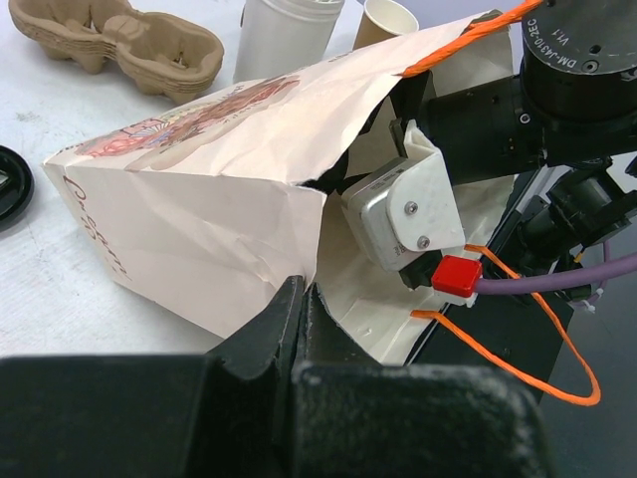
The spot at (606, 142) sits 7.1 in from the camera.
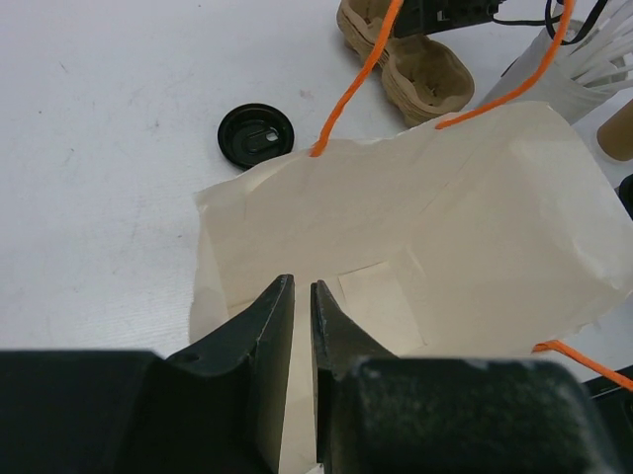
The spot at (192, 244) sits 16.7 in from the camera.
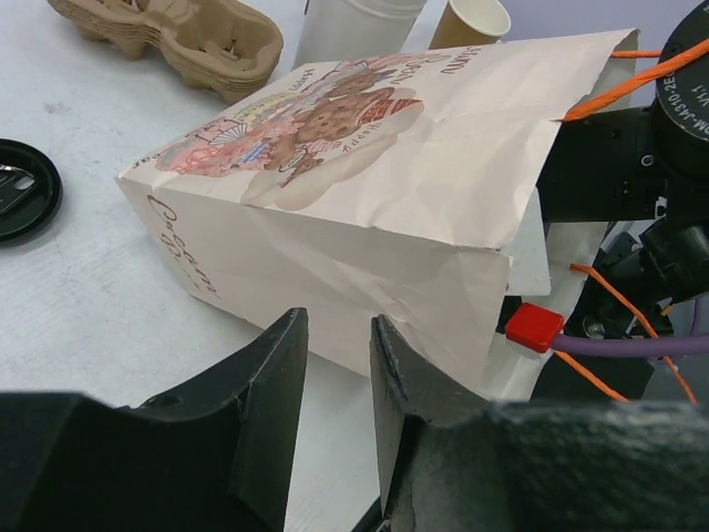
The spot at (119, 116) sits 16.2 in from the camera.
